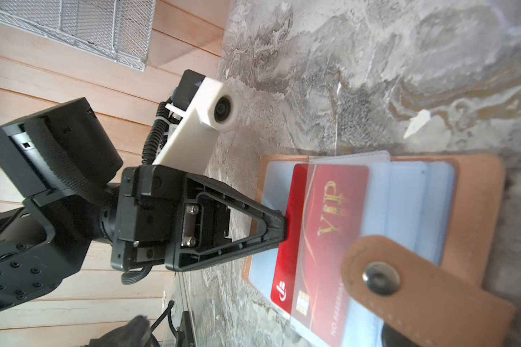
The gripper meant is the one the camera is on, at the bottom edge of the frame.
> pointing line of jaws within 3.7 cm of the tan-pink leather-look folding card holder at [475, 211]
no
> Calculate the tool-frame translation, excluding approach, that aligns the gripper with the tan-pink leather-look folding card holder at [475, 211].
6.8 cm to the right, 4.8 cm up
